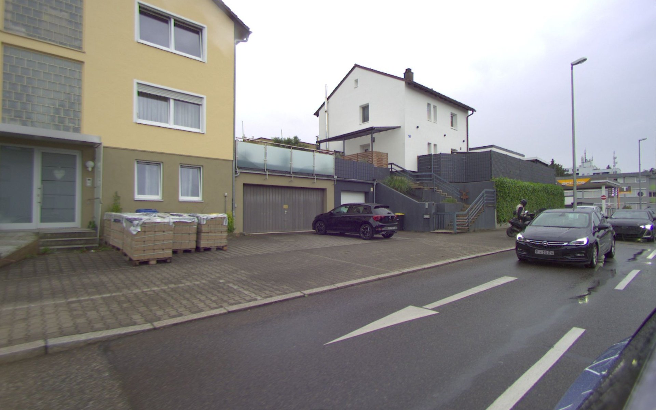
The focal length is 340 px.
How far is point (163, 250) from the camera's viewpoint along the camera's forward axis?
7851 mm

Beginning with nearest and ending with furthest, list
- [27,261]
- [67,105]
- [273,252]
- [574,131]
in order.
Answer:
[27,261] → [273,252] → [67,105] → [574,131]

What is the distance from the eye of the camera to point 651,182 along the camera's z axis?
7840 centimetres

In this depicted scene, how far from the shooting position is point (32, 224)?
33.0 ft

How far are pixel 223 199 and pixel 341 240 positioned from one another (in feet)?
17.0

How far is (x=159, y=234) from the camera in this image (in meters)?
7.77

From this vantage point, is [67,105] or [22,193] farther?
[67,105]

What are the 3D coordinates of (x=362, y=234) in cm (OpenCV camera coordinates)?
(157, 132, 1367)

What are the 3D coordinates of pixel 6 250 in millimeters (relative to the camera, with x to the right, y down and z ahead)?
(-6825, 1015, 7296)

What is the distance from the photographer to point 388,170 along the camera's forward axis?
21.8 metres

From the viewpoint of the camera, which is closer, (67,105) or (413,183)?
(67,105)

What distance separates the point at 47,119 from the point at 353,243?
10.4 m

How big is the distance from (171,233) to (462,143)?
24872mm

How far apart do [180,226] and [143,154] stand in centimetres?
460

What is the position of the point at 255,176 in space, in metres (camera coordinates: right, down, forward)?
(-3.06, -1.06, 15.12)

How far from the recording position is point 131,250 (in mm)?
7674

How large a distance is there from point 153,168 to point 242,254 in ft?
19.2

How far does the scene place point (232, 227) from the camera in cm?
1377

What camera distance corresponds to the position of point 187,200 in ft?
42.7

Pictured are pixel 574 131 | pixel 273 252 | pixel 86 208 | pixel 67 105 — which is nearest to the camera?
pixel 273 252

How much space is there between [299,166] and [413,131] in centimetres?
1023

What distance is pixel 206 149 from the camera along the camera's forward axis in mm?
13529

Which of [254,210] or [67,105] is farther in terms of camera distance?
[254,210]
